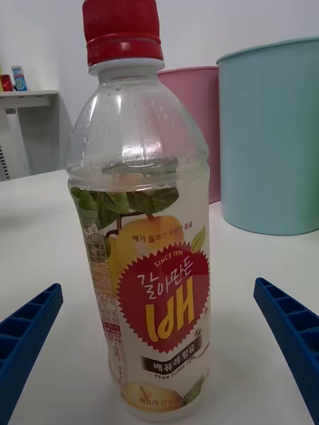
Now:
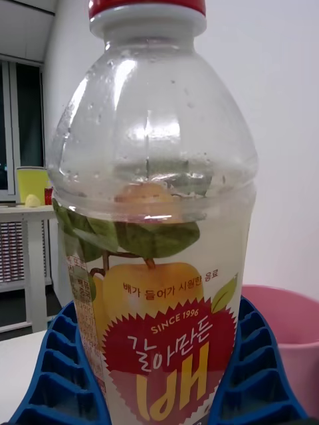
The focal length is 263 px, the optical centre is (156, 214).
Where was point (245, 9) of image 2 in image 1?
out of view
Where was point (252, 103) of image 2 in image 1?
out of view
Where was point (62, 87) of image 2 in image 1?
out of view
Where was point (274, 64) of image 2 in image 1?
out of view
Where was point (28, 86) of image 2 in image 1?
out of view
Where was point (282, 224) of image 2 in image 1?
[211, 36]
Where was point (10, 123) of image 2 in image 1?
out of view
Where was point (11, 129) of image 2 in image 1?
out of view
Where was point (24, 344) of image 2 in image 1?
[18, 181]
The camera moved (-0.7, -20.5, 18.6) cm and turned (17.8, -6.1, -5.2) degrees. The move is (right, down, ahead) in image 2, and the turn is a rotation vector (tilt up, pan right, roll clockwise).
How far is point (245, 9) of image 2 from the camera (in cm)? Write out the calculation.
Match in image 1: out of view, so can't triangulate
Estimated depth ~ 50.0 cm
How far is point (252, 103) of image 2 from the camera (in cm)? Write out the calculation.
Match in image 1: out of view, so can't triangulate
Estimated depth ~ 49.6 cm
